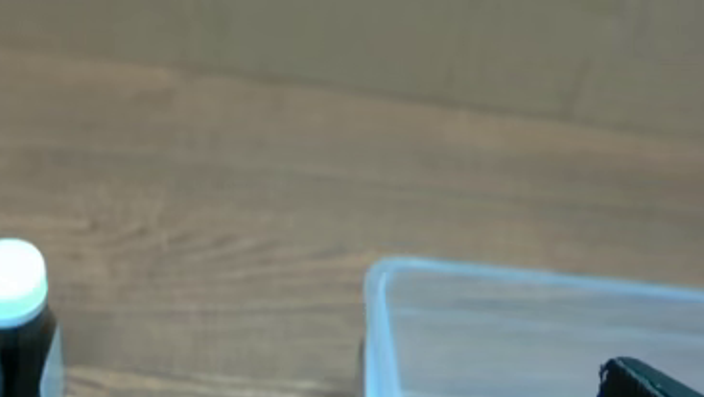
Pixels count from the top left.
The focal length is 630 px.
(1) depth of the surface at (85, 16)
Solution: 58.0 centimetres, roughly.
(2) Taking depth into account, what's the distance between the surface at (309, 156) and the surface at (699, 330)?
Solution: It's about 31.7 centimetres.
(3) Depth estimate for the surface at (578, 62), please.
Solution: The depth is 67.5 centimetres.
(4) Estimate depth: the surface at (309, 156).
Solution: Depth: 55.6 centimetres.
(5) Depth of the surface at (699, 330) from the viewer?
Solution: Around 37.3 centimetres.
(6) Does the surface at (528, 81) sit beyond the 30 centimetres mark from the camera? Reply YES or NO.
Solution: YES.
